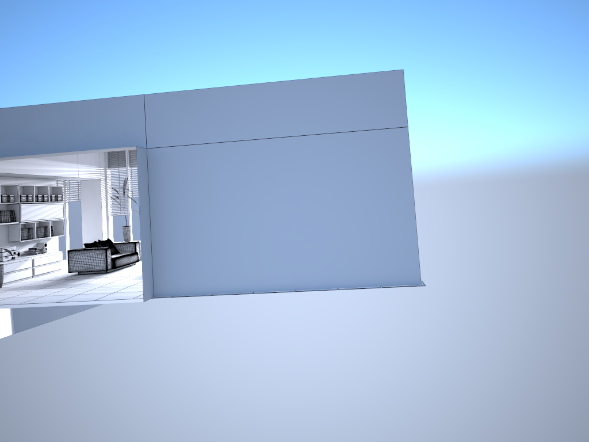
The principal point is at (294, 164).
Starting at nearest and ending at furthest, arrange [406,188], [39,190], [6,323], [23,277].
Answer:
[406,188]
[23,277]
[39,190]
[6,323]

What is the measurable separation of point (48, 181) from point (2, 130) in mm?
4970

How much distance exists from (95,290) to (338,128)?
4906 mm

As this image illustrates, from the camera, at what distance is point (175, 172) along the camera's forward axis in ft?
25.0

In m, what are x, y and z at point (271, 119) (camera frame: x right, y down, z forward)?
(-0.33, -0.67, 7.47)

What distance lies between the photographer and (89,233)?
14.0m

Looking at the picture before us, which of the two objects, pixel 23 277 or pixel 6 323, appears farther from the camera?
pixel 6 323

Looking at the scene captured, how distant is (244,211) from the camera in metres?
7.44

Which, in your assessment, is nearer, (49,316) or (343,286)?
(343,286)

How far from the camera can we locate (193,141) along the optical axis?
25.0 ft

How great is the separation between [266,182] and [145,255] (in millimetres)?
2049

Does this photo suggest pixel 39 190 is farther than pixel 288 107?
Yes

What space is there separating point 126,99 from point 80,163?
6.14 metres

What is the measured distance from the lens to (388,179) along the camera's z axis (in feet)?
23.7

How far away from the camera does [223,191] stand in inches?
295

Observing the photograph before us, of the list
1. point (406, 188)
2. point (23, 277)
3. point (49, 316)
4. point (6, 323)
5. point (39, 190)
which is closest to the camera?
point (406, 188)

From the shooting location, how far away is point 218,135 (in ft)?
24.8

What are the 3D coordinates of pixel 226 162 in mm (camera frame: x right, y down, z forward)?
(-1011, -30, 7522)

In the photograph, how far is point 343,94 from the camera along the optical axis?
7.36 meters

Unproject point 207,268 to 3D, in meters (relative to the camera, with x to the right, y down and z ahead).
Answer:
(-1.27, 1.53, 7.46)

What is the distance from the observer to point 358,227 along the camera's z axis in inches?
284

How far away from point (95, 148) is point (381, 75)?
4.47 m

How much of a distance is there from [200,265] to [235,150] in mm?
1766
